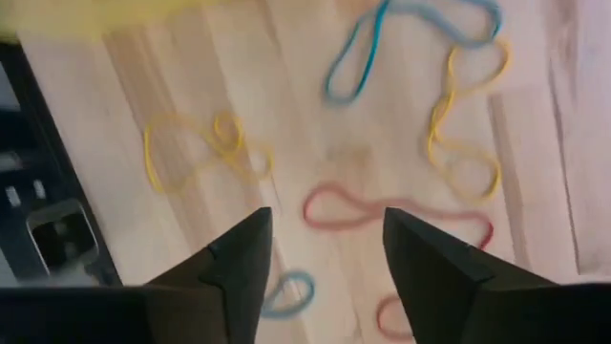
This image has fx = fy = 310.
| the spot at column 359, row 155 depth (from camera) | 23 centimeters. |
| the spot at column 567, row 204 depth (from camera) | 23 centimeters. |
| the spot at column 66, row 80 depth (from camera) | 23 centimeters. |
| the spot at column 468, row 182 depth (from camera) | 23 centimeters. |
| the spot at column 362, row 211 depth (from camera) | 24 centimeters. |
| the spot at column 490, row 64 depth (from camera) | 22 centimeters. |
